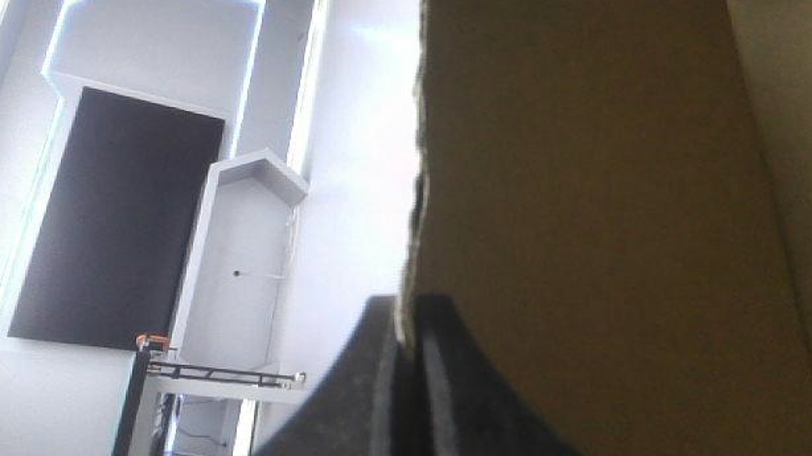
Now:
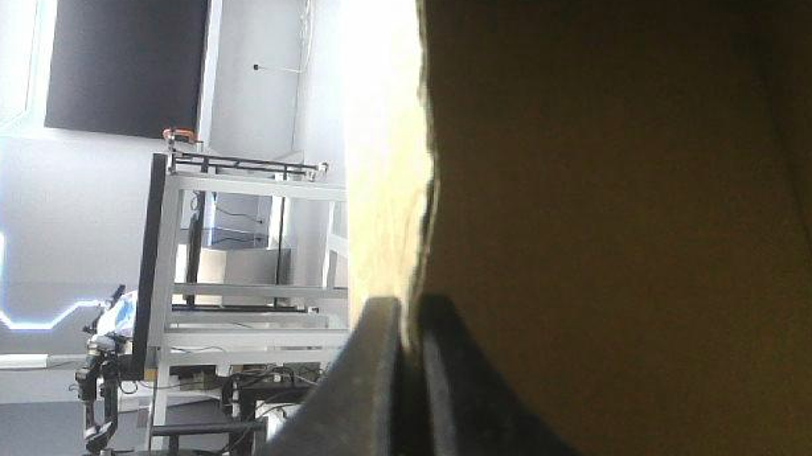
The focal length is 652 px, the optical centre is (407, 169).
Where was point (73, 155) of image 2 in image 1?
[33, 368]
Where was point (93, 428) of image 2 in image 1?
out of view
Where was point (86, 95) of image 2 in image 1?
[58, 304]
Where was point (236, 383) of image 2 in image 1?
out of view
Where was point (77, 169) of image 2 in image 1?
[35, 384]
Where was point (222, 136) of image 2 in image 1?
[196, 346]
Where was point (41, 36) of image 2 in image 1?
[22, 244]
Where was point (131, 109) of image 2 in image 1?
[103, 317]
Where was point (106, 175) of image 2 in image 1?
[65, 390]
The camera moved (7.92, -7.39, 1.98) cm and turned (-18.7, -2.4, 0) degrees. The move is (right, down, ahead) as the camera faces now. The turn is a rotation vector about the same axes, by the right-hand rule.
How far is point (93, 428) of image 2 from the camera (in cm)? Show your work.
In image 1: out of view, so can't triangulate
Estimated depth: about 267.6 cm
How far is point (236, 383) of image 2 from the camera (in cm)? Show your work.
In image 1: out of view, so can't triangulate
Estimated depth: about 312.9 cm
